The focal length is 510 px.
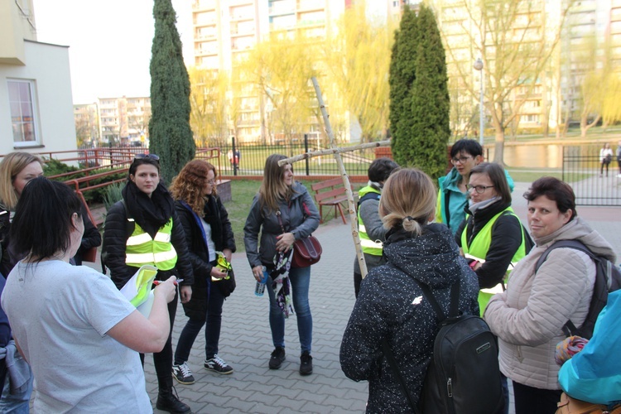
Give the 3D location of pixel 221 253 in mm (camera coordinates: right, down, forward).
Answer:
(-832, 437, 4734)

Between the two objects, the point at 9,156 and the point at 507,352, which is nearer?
the point at 507,352

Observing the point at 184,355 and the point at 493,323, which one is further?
the point at 184,355

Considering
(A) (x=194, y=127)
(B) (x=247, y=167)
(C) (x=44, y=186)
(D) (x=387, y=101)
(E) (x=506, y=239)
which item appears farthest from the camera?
(A) (x=194, y=127)

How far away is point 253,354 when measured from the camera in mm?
5262

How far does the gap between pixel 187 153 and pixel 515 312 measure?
13.3 metres

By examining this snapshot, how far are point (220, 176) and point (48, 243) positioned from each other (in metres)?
16.9

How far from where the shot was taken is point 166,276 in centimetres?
389

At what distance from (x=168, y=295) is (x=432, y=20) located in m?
13.9

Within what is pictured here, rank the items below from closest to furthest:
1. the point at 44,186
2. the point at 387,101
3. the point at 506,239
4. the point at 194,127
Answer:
the point at 44,186
the point at 506,239
the point at 387,101
the point at 194,127

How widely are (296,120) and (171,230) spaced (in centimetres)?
3899

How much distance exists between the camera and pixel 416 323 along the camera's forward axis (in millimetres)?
2127

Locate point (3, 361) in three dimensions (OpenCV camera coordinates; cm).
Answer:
(-156, 79, 257)

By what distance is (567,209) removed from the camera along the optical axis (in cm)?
259

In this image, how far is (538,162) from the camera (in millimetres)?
33469

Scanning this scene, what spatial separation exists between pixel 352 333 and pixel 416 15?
556 inches

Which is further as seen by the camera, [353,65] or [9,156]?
[353,65]

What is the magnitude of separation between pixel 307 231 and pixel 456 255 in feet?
8.27

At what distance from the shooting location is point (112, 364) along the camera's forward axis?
2.09 meters

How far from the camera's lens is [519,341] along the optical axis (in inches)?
97.1

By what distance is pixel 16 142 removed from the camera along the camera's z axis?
15328mm

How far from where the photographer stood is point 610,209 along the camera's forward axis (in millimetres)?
14758

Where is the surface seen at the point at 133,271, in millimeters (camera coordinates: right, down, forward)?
(-1313, 477, 3762)
